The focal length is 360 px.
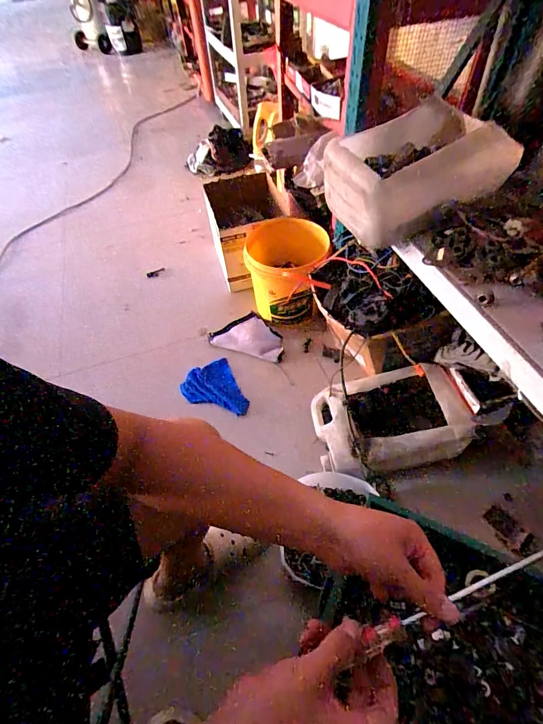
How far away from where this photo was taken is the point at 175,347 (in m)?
1.20

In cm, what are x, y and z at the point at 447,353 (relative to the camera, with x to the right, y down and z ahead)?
(38.6, -1.8, 80.1)

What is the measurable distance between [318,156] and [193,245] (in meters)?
0.62

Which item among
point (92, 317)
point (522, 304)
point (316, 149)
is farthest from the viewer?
point (92, 317)

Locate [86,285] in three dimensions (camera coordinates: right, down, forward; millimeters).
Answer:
(-765, -314, 1504)

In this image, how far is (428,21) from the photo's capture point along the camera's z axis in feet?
2.46

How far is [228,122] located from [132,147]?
1.823ft

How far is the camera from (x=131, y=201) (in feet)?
6.17

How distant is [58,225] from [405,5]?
1.54 metres

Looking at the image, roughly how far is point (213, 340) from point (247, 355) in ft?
0.45

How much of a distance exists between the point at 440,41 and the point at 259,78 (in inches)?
55.68

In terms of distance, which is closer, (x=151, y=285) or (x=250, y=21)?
(x=151, y=285)

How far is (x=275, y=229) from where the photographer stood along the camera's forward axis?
1117 millimetres

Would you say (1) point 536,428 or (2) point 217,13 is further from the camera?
(2) point 217,13

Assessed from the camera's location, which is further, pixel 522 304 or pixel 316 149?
pixel 316 149

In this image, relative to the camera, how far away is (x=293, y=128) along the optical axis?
4.176ft

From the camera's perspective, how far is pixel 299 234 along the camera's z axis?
110.6 cm

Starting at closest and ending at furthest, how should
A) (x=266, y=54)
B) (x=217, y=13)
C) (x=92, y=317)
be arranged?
(x=92, y=317) < (x=266, y=54) < (x=217, y=13)

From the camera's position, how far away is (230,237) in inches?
45.73

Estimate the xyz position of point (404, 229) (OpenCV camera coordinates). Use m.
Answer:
(0.268, -0.268, 0.735)

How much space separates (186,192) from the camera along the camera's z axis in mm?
1753

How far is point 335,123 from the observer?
99.6cm

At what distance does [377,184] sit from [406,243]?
126 millimetres
